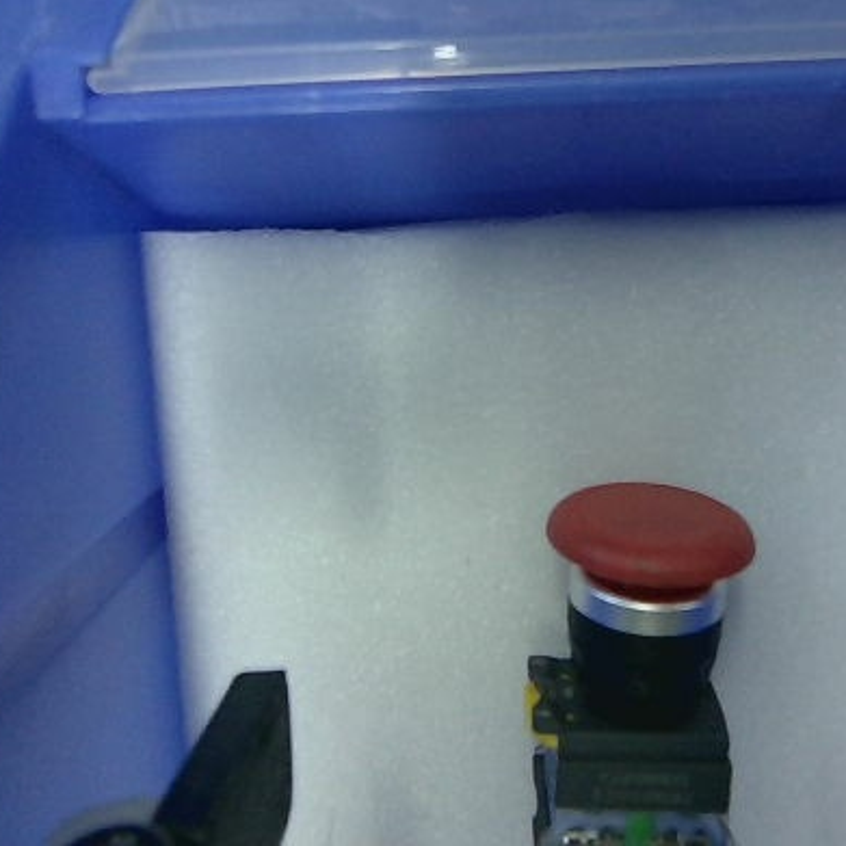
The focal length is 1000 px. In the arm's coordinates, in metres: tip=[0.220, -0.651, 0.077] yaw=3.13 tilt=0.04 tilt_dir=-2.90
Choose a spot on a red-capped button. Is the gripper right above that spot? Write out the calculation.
Red-capped button: at (650, 641)
Where the gripper would land: (592, 636)
Error right in the image ≈ 0.010 m
Error up in the image ≈ 0.000 m
Image right, in the arm's axes = (cos(yaw), sin(yaw)) = (cos(3.13), sin(3.13)) = (-1.000, 0.012)
Image up, in the arm's axes = (-sin(yaw), cos(yaw)) = (-0.012, -1.000)
Move = error right * image right + error up * image up = 0.010 * (-1.000, 0.012) + 0.000 * (-0.012, -1.000) = (-0.010, 0.000) m
Goal = tip + move = (0.220, -0.651) + (-0.010, 0.000) = (0.210, -0.651) m
Length of the move = sqrt((-0.010)^2 + 0.000^2) = 0.010 m
Lined up (within 0.02 m)? 0.010 < 0.02, so yes
